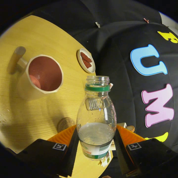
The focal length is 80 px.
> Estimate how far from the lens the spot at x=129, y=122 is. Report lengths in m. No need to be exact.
0.52
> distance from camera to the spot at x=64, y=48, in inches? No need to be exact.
16
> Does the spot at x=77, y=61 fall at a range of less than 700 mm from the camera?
Yep
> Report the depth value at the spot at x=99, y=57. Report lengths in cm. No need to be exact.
71
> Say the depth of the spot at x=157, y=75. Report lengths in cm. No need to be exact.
45
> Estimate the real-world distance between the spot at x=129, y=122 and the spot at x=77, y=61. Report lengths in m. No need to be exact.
0.62
